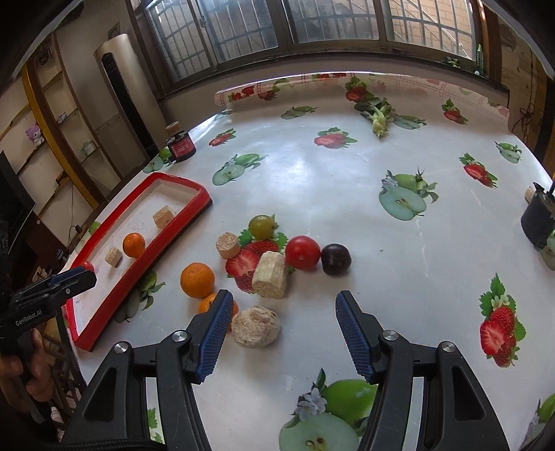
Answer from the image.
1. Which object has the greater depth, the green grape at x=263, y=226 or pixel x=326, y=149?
pixel x=326, y=149
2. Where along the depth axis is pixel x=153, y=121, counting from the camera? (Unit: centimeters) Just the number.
147.0
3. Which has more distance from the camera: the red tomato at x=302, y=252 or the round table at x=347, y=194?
round table
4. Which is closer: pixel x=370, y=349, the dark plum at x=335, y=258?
pixel x=370, y=349
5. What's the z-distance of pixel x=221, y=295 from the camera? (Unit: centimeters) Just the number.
10.8
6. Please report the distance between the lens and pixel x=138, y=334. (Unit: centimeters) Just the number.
18.5
